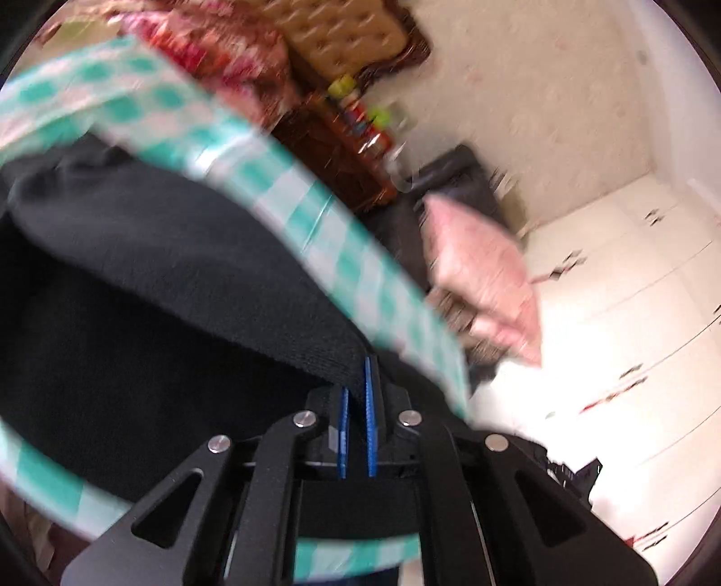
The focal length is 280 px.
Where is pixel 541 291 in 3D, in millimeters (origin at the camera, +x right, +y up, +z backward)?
(1058, 30, -1356)

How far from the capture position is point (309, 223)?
45.0 cm

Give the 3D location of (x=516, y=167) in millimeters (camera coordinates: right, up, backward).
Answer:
(931, 767, -1323)

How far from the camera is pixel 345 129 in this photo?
95.0 cm

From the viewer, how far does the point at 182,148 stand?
284 millimetres

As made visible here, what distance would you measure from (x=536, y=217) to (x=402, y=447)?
6.509ft

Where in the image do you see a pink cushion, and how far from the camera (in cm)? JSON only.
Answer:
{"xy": [478, 270], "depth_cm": 89.5}

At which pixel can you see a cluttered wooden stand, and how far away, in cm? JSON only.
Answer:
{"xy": [356, 130], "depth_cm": 105.1}

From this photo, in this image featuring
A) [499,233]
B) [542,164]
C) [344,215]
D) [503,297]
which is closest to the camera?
[344,215]

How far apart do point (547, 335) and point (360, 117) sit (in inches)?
55.12

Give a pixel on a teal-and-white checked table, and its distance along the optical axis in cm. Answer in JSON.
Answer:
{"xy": [343, 252], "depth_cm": 49.8}

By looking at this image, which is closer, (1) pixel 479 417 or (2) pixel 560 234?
(1) pixel 479 417

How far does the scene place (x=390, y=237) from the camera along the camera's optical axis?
94.7cm

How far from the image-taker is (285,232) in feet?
1.273

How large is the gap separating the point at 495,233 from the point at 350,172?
2.134 ft

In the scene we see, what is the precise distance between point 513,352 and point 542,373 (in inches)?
9.01

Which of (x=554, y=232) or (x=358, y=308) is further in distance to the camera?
(x=554, y=232)

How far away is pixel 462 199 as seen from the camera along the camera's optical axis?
118.3 cm

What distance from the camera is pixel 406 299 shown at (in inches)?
25.39

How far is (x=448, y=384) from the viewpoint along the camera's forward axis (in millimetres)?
647
